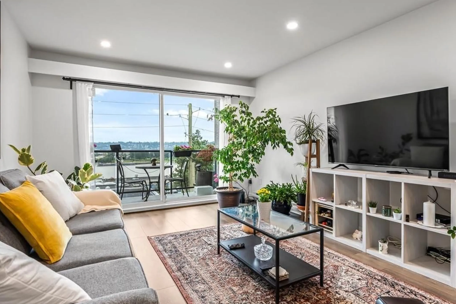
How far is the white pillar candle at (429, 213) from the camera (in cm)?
209.4
